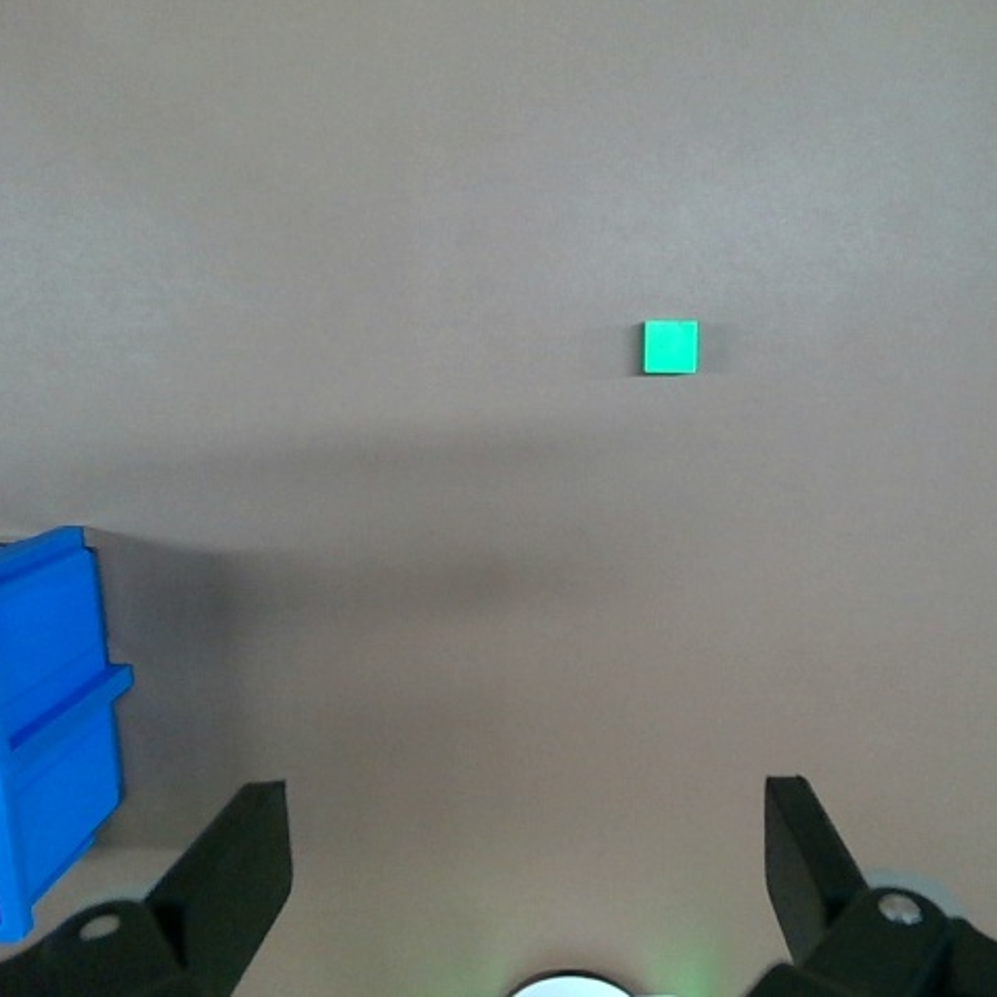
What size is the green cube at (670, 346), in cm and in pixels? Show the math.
True size ≈ 3.6 cm
Opposite edges: (670, 321), (670, 373)
Apparent size = 373 - 321 = 52 px
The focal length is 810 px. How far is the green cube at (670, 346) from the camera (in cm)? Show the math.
Depth = focal length * true size / apparent size = 810 * 3.6 / 52 = 56.1 cm
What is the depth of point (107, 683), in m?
0.62
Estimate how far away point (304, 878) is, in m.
0.68
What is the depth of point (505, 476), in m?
0.61
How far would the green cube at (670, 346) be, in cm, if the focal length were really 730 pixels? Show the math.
Depth = focal length * true size / apparent size = 730 * 3.6 / 52 = 50.5 cm
